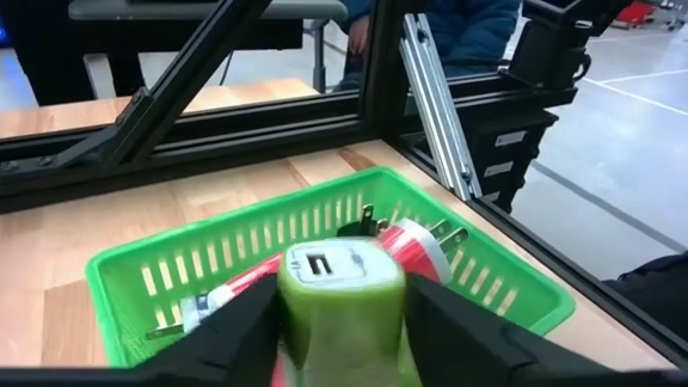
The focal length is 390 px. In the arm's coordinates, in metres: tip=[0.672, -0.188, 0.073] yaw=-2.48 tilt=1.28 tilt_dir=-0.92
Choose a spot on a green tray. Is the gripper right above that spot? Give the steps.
Green tray: at (140, 269)
Where the gripper would land: (344, 286)
Offset right in the picture ≈ -0.075 m
Offset up in the picture ≈ 0.033 m
Picture right, in the arm's axes = (cos(yaw), sin(yaw)) = (cos(-2.48), sin(-2.48)) = (-0.789, -0.614)
Picture up, in the arm's axes = (-sin(yaw), cos(yaw)) = (0.614, -0.789)
Move = offset right * picture right + offset up * picture up = -0.075 * (-0.789, -0.614) + 0.033 * (0.614, -0.789) = (0.079, 0.020) m
New position = tip + move = (0.672, -0.188) + (0.079, 0.020) = (0.751, -0.168) m
Distance to move = sqrt(0.079^2 + 0.020^2) = 0.081 m
Lined up (within 0.02 m)? 0.081 >= 0.02, so no
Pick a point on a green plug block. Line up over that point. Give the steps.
Green plug block: at (342, 300)
Where the gripper would land: (344, 286)
Offset right in the picture ≈ -0.003 m
Offset up in the picture ≈ -0.019 m
Picture right, in the arm's axes = (cos(yaw), sin(yaw)) = (cos(-2.48), sin(-2.48)) = (-0.789, -0.614)
Picture up, in the arm's axes = (-sin(yaw), cos(yaw)) = (0.614, -0.789)
Move = offset right * picture right + offset up * picture up = -0.003 * (-0.789, -0.614) + (-0.019) * (0.614, -0.789) = (-0.009, 0.017) m
New position = tip + move = (0.672, -0.188) + (-0.009, 0.017) = (0.663, -0.171) m
Distance to move = sqrt((-0.009)^2 + 0.017^2) = 0.019 m
Lined up before moving (within 0.02 m)? 0.019 < 0.02, so yes
